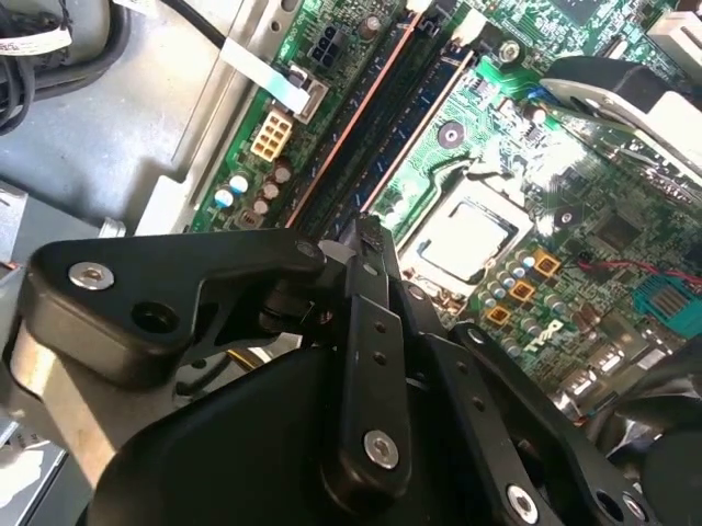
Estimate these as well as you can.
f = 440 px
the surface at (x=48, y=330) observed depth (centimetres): 6.5
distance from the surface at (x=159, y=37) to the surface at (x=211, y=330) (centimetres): 15.0
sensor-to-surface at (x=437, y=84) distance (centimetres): 15.7
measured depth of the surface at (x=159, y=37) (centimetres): 18.2
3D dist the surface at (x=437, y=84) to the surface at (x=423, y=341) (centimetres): 10.2
